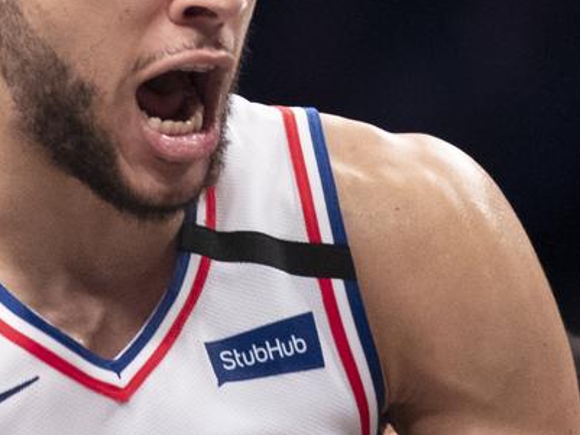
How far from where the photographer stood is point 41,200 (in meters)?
5.16

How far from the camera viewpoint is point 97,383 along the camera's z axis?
5.10m

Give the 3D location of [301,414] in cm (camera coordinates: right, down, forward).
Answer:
(1, 24, 523)

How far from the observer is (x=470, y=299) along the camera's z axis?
5.26 m

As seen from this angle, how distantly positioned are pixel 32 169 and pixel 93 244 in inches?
5.6

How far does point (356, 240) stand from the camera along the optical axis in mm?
5323

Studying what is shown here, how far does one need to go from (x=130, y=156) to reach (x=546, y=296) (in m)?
0.69

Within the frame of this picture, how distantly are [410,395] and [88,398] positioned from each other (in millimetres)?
496

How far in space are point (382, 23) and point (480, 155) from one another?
24.9 inches

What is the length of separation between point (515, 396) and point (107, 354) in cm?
52

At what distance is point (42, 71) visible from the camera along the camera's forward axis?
499 centimetres

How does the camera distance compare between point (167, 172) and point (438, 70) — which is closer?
point (167, 172)

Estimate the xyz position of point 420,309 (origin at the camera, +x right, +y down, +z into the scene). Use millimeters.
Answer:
(163, 116, 5258)

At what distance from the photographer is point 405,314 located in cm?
527

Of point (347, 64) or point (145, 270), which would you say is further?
point (347, 64)

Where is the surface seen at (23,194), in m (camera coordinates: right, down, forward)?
(-0.33, -0.03, 5.16)

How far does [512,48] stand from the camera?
1201 centimetres

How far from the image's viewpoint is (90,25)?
16.1 ft

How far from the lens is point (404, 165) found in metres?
5.42

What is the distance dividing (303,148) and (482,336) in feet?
1.27
